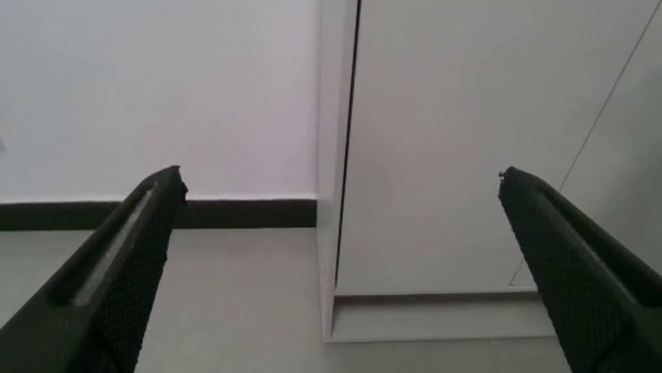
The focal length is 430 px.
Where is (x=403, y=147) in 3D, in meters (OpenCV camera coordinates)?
(0.077, -0.042, 0.472)

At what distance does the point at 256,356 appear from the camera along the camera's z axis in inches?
28.10

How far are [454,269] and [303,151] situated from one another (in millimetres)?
353

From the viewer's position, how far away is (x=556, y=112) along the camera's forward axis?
464 mm

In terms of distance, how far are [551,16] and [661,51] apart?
129mm

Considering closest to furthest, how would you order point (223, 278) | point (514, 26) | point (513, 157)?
point (514, 26), point (513, 157), point (223, 278)

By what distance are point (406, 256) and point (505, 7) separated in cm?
33.4

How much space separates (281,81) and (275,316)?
1.376 feet

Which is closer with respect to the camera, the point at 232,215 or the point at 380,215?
the point at 380,215

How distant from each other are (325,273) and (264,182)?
0.284 meters

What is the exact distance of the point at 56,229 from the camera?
0.853m

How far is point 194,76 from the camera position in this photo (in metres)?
0.697

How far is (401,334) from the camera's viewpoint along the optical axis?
0.748m

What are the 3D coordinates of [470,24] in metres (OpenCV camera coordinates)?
(0.125, -0.147, 0.393)

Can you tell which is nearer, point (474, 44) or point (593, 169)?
point (474, 44)

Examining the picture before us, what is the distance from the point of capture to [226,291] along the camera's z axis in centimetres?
79.6

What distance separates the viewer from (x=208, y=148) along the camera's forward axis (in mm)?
786

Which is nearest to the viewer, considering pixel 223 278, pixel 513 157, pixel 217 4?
pixel 513 157

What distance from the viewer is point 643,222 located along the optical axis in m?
0.586

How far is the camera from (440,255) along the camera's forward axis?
600 millimetres

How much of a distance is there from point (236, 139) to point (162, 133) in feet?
0.436

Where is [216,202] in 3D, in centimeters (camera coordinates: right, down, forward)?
(-23.6, 3.2, 85.2)

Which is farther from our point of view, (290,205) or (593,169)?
(290,205)
